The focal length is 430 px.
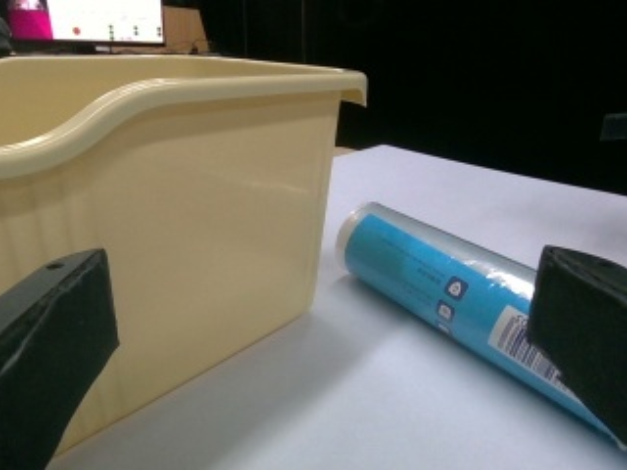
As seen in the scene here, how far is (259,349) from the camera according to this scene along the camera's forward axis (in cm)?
25.1

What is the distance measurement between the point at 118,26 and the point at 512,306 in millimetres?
1600

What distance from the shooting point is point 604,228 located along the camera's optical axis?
1.512ft

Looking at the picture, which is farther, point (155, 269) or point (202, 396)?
point (202, 396)

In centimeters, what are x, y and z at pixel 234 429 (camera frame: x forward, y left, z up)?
(20.0, 3.8, -9.3)

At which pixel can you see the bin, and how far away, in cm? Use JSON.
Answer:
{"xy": [108, 214], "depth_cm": 15.2}

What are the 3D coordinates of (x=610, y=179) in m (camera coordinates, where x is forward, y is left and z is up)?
(0.763, -0.503, 0.095)

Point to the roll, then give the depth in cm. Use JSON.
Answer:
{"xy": [459, 302], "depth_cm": 25.5}

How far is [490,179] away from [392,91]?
1.666 ft

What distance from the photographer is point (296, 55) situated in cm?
118.9

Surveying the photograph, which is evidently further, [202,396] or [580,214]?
[580,214]

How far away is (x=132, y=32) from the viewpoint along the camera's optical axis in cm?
142.1

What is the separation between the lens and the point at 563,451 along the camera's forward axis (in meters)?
0.209

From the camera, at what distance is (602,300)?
73 millimetres

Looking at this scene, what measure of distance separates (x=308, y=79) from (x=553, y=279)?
0.475 ft

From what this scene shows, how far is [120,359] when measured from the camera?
18.4cm

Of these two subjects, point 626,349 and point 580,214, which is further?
point 580,214

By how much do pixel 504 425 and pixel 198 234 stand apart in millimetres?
178

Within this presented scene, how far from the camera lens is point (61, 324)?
0.065m
